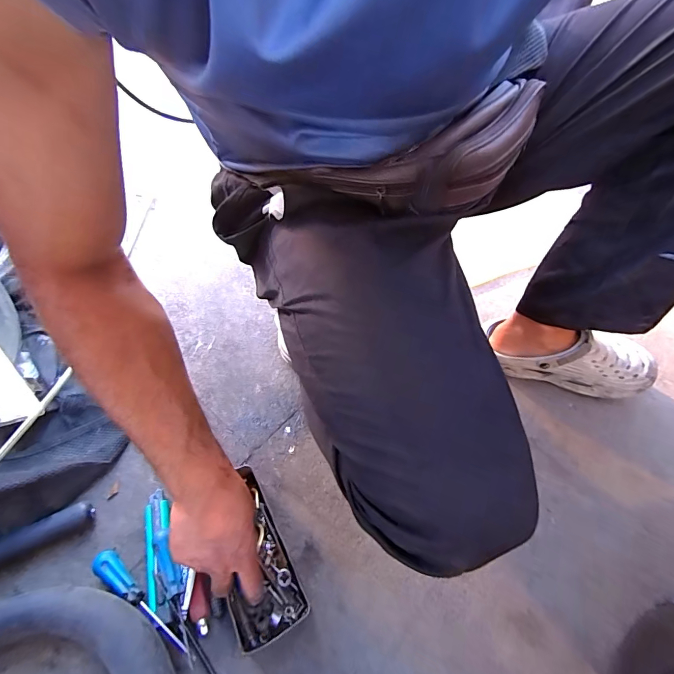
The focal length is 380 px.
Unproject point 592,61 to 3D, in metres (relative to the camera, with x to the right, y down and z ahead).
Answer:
(0.268, -0.288, 0.398)

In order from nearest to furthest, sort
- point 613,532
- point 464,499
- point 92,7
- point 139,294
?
point 92,7, point 464,499, point 139,294, point 613,532

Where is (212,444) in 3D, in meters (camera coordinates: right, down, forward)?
(-0.129, 0.111, 0.393)

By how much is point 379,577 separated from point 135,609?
11.23 inches

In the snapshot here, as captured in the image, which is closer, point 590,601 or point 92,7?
point 92,7

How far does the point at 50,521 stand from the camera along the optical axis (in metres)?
0.477

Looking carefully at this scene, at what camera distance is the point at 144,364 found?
13.71 inches

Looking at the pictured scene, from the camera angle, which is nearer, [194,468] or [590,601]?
[194,468]

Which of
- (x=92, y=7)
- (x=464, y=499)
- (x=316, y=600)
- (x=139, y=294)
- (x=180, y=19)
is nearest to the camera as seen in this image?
(x=92, y=7)

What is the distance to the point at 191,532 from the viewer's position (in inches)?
15.22

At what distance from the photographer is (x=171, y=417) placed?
367 mm

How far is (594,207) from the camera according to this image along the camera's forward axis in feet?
1.622

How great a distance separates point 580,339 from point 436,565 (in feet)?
1.572

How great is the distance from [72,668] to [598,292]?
788mm

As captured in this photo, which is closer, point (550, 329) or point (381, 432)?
point (381, 432)

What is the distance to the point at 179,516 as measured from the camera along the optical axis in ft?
1.276

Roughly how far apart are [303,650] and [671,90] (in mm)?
719

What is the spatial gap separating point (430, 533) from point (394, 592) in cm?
28.4

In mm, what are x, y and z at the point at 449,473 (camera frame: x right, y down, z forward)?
(77, 93, 261)

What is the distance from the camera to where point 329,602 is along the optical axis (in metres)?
0.471

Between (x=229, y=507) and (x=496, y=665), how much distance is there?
1.212 ft

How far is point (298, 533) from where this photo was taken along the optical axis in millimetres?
517

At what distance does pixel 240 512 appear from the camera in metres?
0.401
